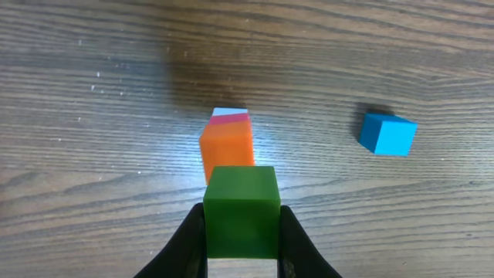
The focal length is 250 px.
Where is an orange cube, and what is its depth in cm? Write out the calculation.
Pixel: (228, 148)
Edges: (202, 155), (252, 146)
Size in the image = sqrt((252 - 202)^2 + (155 - 146)^2) = 51 px
Actual size ≈ 2.5 cm
Distance from the camera = focal length * actual size / size in the image = 250 * 2.5 / 51 = 12.3 cm
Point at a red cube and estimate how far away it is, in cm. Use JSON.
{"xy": [230, 120], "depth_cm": 15.1}
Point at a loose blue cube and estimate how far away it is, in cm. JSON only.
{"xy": [387, 133], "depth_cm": 18.0}
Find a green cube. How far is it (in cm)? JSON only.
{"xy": [241, 208], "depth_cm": 8.3}
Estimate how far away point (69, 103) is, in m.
0.186
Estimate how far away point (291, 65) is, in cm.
18.6
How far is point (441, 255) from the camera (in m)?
0.255
